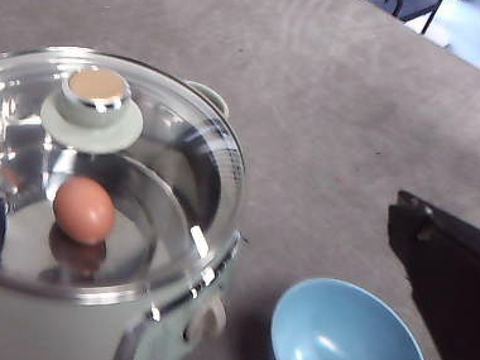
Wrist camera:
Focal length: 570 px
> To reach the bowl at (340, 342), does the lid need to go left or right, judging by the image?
right
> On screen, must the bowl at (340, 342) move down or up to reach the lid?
up
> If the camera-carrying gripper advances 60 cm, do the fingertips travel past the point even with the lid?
yes
